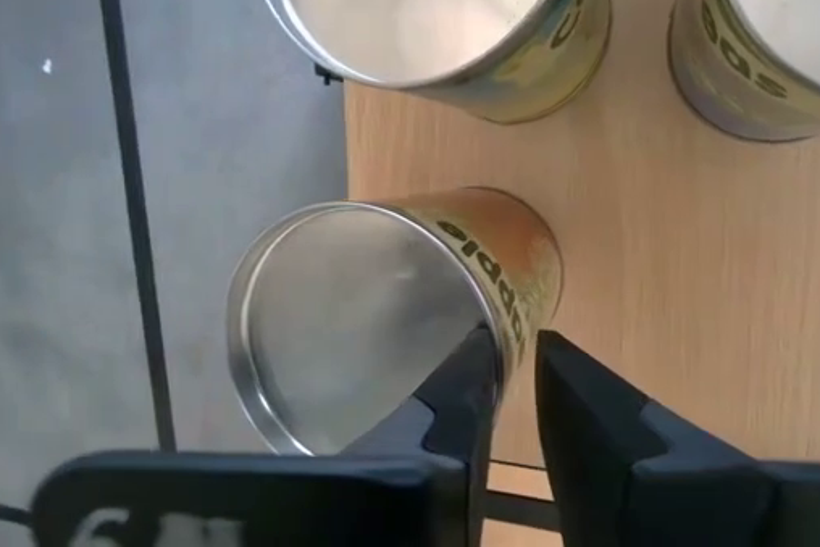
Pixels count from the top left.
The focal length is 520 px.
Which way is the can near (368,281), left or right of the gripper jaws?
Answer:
left
